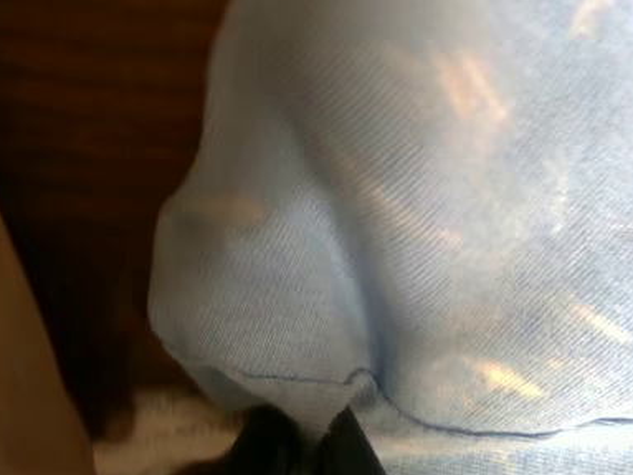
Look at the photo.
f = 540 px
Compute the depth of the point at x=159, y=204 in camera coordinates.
3.3 inches
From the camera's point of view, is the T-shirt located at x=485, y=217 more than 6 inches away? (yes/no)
no
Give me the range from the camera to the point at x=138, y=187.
3.3 inches
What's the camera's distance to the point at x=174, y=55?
3.1 inches
